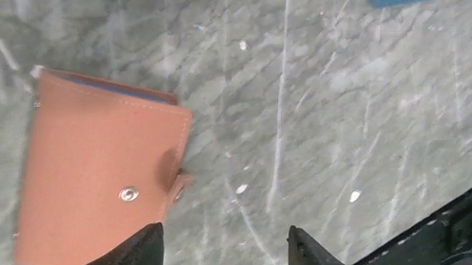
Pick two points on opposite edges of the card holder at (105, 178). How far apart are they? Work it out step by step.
Actual size ≈ 8.2 cm
Edges: (24, 167), (179, 192)
Apparent size = sqrt((179 - 24)^2 + (192 - 167)^2) = 157 px
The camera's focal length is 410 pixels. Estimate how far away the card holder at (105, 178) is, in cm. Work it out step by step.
Distance from the camera = focal length * actual size / apparent size = 410 * 8.2 / 157 = 21.4 cm
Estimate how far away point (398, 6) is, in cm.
27.6
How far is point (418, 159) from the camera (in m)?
0.352
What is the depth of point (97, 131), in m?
0.201
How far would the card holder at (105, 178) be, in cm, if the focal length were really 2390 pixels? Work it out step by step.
Distance from the camera = focal length * actual size / apparent size = 2390 * 8.2 / 157 = 124.8 cm
